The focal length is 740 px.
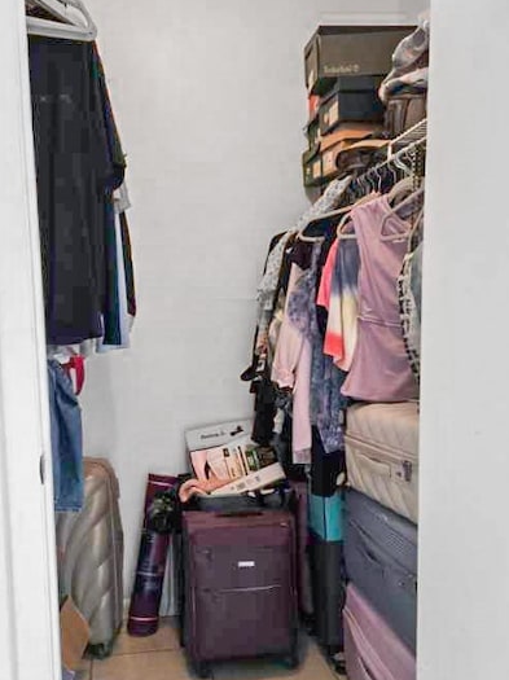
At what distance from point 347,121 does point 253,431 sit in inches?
48.2

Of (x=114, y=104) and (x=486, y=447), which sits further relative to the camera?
(x=114, y=104)

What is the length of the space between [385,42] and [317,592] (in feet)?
6.46

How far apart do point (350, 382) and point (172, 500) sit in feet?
3.56

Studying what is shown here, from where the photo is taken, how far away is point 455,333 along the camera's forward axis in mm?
1304

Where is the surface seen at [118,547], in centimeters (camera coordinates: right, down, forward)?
(-55, 83, 288)

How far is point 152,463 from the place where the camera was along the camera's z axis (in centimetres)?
309

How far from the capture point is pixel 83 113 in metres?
1.63

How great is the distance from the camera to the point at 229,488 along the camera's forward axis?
110 inches

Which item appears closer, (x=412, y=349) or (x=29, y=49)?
(x=29, y=49)

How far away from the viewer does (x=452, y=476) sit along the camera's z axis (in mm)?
1297

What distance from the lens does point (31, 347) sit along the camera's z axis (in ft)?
4.48

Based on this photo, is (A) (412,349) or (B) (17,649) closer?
(B) (17,649)

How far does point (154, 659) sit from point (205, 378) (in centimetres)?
115

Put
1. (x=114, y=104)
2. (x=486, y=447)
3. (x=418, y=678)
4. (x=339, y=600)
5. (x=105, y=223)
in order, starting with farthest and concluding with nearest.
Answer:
(x=114, y=104), (x=339, y=600), (x=105, y=223), (x=418, y=678), (x=486, y=447)

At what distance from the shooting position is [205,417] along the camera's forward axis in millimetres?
3140

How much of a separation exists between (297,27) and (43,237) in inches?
79.2

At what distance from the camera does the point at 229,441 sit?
305 centimetres

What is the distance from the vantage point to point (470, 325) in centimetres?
124

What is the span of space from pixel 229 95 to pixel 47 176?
1729 millimetres

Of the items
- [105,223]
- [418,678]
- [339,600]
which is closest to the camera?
[418,678]

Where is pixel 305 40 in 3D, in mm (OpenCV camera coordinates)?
(207, -1228, 3195)

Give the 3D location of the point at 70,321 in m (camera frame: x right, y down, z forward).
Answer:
(-0.40, -0.04, 1.60)
